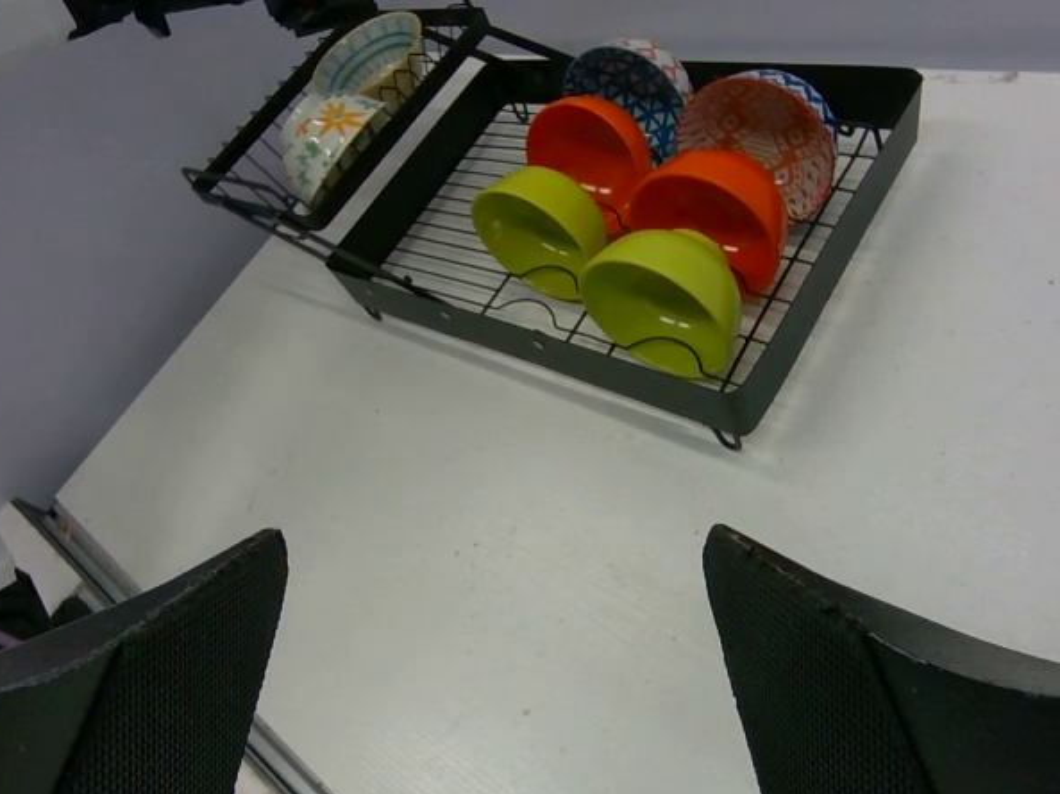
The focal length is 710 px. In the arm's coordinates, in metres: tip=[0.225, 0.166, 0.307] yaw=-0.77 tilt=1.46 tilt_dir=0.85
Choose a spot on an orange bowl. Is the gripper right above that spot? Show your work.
Orange bowl: at (715, 192)
Where the gripper would land: (722, 746)
Gap right in the picture ≈ 0.062 m
Gap up in the picture ≈ 0.301 m
Picture right, in the arm's axes = (cos(yaw), sin(yaw)) = (cos(-0.77), sin(-0.77)) = (0.718, -0.696)
Picture up, in the arm's axes = (-sin(yaw), cos(yaw)) = (0.696, 0.718)
Move = gap right * picture right + gap up * picture up = 0.062 * (0.718, -0.696) + 0.301 * (0.696, 0.718) = (0.254, 0.173) m
New position = tip + move = (0.225, 0.166) + (0.254, 0.173) = (0.479, 0.339) m
Distance to move = sqrt(0.254^2 + 0.173^2) = 0.307 m
Lined up (within 0.02 m)? 0.307 >= 0.02, so no
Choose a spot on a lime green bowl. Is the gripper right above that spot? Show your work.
Lime green bowl: at (537, 206)
Where the gripper would land: (722, 746)
Gap right in the picture ≈ -0.052 m
Gap up in the picture ≈ 0.332 m
Picture right, in the arm's axes = (cos(yaw), sin(yaw)) = (cos(-0.77), sin(-0.77)) = (0.718, -0.696)
Picture up, in the arm's axes = (-sin(yaw), cos(yaw)) = (0.696, 0.718)
Move = gap right * picture right + gap up * picture up = -0.052 * (0.718, -0.696) + 0.332 * (0.696, 0.718) = (0.194, 0.275) m
New position = tip + move = (0.225, 0.166) + (0.194, 0.275) = (0.419, 0.441) m
Distance to move = sqrt(0.194^2 + 0.275^2) = 0.337 m
Lined up (within 0.02 m)? 0.337 >= 0.02, so no
